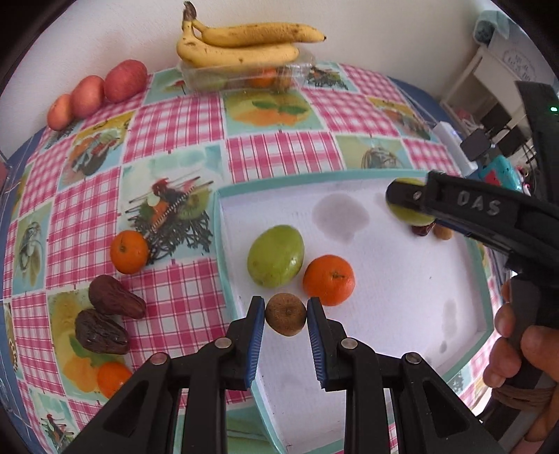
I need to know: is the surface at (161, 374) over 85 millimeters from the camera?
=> no
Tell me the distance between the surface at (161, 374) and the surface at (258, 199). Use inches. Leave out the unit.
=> 6.2
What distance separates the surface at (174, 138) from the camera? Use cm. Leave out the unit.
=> 19.5
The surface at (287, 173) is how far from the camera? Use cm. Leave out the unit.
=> 20.7
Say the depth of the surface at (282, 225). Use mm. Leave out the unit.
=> 160
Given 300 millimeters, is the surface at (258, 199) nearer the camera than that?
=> yes
